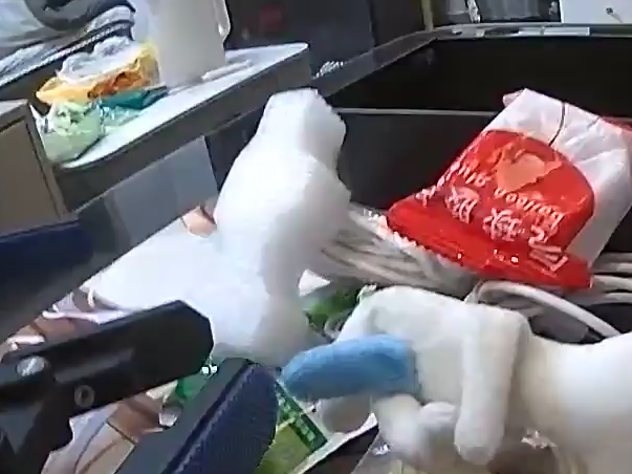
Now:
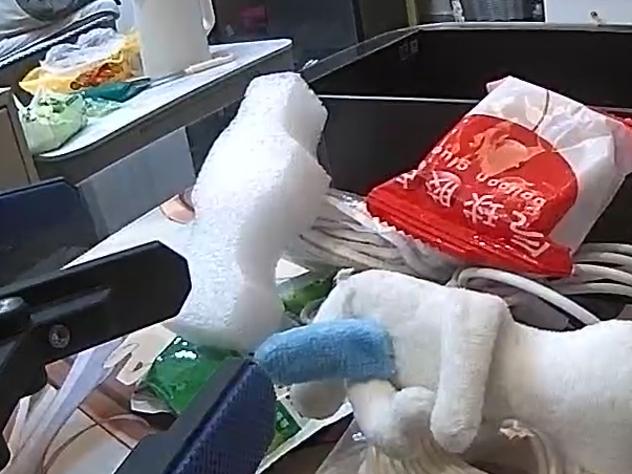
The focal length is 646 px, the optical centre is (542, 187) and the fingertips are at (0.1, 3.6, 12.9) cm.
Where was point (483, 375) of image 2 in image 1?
[504, 389]
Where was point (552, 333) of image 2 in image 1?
[571, 346]
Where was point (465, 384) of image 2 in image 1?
[487, 399]
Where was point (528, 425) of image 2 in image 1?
[549, 435]
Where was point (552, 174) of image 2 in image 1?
[569, 188]
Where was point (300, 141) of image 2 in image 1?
[319, 158]
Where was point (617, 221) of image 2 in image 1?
out of view
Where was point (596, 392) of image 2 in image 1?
[615, 404]
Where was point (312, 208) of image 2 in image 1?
[333, 223]
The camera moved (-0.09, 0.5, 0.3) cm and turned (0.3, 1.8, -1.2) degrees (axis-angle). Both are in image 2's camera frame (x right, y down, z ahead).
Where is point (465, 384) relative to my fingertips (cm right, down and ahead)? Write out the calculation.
In image 1: (487, 399)
Lens distortion: too large to triangulate
Estimated depth ≈ 12.6 cm
Right of the camera ≈ -1.5 cm
Down from the camera ≈ 4.0 cm
From the fingertips = (right, down, depth) - fingertips = (-1.5, 4.0, 12.6) - (0.1, 3.6, 12.9) = (-1.6, 0.4, -0.3) cm
Between the fingers? yes
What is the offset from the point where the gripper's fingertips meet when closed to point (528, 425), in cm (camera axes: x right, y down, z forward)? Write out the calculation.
In image 1: (549, 435)
Lens distortion: too large to triangulate
Estimated depth ≈ 13.7 cm
Right of the camera ≈ -0.3 cm
Down from the camera ≈ 5.3 cm
From the fingertips = (right, down, depth) - fingertips = (-0.3, 5.3, 13.7) - (0.1, 3.6, 12.9) = (-0.4, 1.7, 0.8) cm
Between the fingers? maybe
